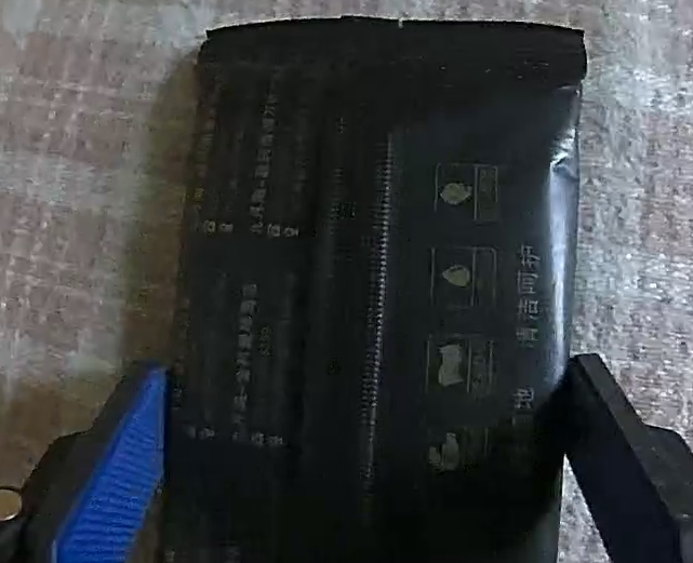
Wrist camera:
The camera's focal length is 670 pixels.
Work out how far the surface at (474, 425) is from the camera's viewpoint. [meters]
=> ~0.104m
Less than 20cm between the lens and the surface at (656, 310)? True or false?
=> true
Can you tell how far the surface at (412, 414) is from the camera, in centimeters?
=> ~10.5cm
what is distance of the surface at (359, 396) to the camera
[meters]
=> ~0.106m
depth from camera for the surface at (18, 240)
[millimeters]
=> ~131mm
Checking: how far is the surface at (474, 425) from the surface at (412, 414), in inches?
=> ~0.4in
